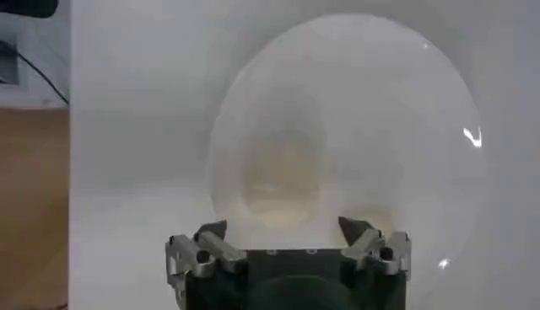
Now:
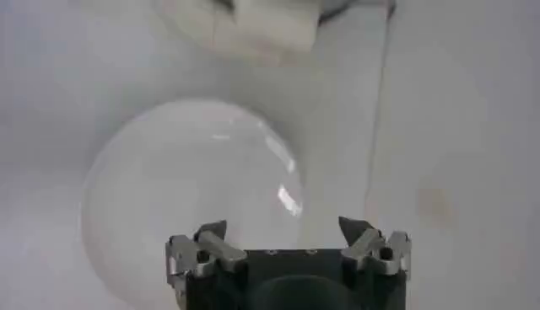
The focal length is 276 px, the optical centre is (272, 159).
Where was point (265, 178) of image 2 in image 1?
[429, 120]
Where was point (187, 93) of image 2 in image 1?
[317, 13]
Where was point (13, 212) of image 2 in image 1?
[137, 190]
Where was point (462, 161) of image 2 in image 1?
out of view
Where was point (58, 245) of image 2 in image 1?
[189, 227]
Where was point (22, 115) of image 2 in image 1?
[128, 67]
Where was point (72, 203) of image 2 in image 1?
[197, 174]
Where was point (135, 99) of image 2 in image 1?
[253, 29]
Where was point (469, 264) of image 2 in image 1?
out of view
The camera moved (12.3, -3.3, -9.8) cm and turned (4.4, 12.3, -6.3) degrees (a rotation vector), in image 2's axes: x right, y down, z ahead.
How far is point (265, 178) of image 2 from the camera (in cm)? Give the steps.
In image 1: (429, 120)
Lens distortion: small
Corrected for the turn = (429, 120) rotated by (-4.4, -12.3, 6.3) degrees = (359, 157)
Shift in x = 359 - 265 = 94 px
Pixels from centre = 359 - 272 = 87 px
Depth = (focal length * move right - pixels from centre * move ahead) / shift = (276 * 12.3 - 87 * (-9.8)) / 94 = (3394.8 - (-852.6)) / 94 = 4247.4 / 94 = 45.2 cm
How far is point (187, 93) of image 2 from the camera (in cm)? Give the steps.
In image 1: (317, 13)
Lens distortion: small
Corrected for the turn = (317, 13) rotated by (-4.4, -12.3, 6.3) degrees = (271, 44)
Shift in x = 271 - 187 = 84 px
Pixels from centre = 271 - 272 = -1 px
Depth = (focal length * move right - pixels from centre * move ahead) / shift = (276 * 12.3 - (-1) * (-9.8)) / 84 = (3394.8 - 9.8) / 84 = 3385 / 84 = 40.3 cm
